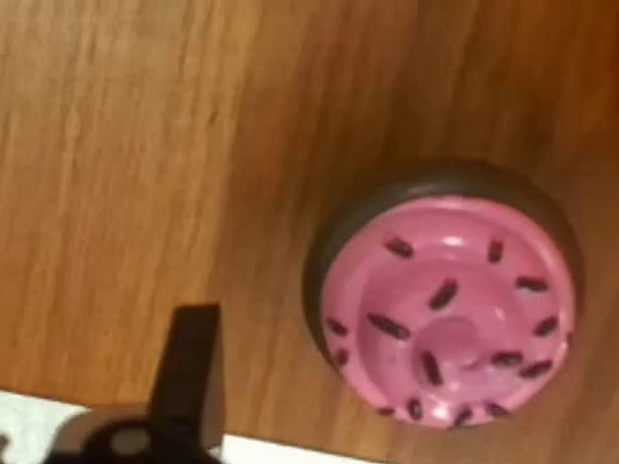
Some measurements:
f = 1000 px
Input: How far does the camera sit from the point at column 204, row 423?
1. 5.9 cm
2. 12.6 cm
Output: 2
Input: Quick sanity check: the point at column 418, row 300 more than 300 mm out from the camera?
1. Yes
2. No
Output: 2
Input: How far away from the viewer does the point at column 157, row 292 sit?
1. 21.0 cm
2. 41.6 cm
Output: 1
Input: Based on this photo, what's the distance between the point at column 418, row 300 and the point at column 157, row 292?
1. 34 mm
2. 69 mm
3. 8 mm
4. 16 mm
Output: 2
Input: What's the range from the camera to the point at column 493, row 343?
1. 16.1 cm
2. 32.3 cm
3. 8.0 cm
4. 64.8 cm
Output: 1
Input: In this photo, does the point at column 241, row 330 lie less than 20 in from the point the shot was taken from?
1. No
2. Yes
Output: 2
